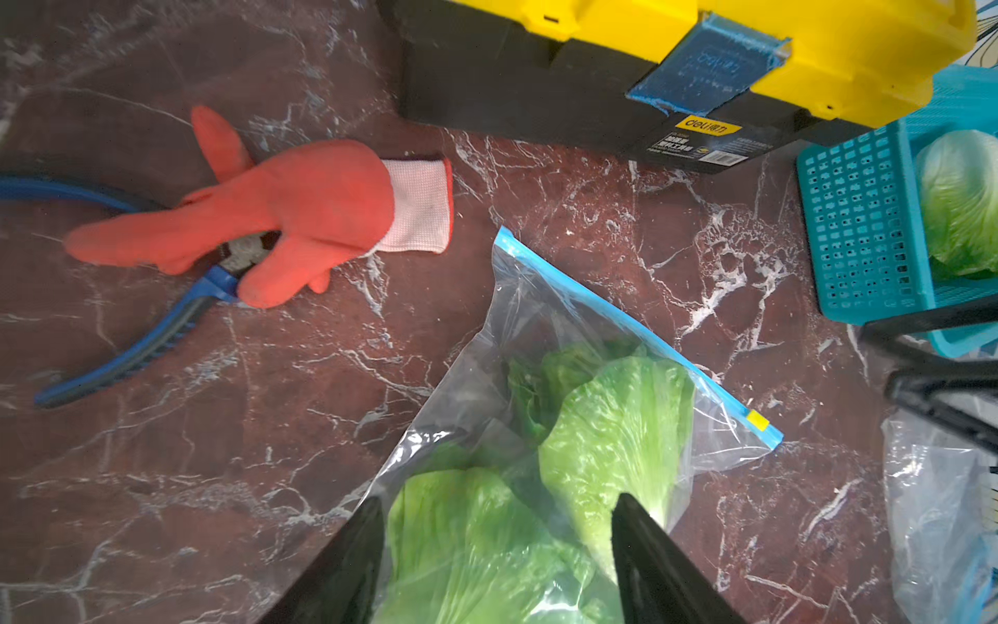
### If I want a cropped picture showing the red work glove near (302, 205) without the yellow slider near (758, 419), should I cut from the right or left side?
right

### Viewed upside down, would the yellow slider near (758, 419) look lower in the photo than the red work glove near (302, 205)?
no

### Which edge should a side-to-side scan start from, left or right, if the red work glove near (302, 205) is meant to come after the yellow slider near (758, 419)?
right

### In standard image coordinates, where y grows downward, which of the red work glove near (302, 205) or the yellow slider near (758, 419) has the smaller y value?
the red work glove

